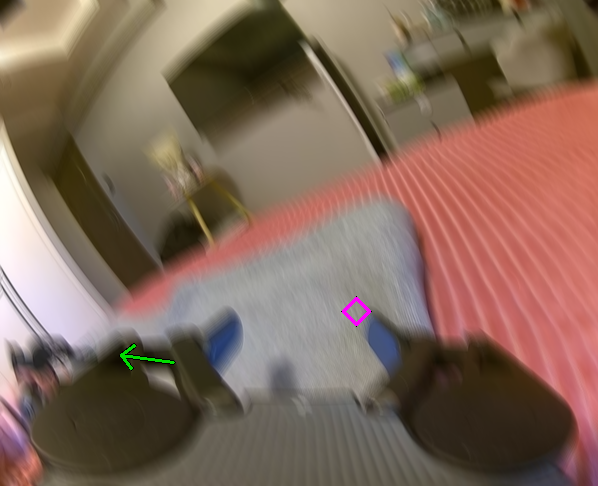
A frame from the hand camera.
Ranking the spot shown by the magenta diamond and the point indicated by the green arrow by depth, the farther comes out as the spot shown by the magenta diamond.
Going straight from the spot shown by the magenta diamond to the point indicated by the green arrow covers 14 cm.
